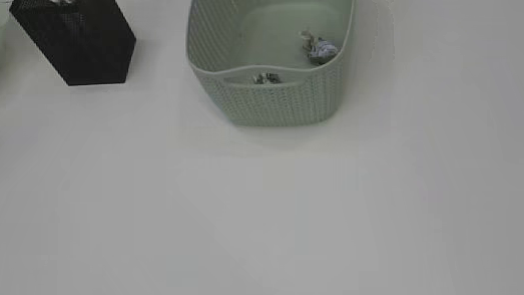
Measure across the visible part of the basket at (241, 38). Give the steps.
Actual span: about 14.5 cm
Edge pixels: (189, 62), (346, 62)
Apparent span = 346 - 189 = 157 px
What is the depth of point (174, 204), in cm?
48.3
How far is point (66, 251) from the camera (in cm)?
47.4
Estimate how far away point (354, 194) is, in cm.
46.1
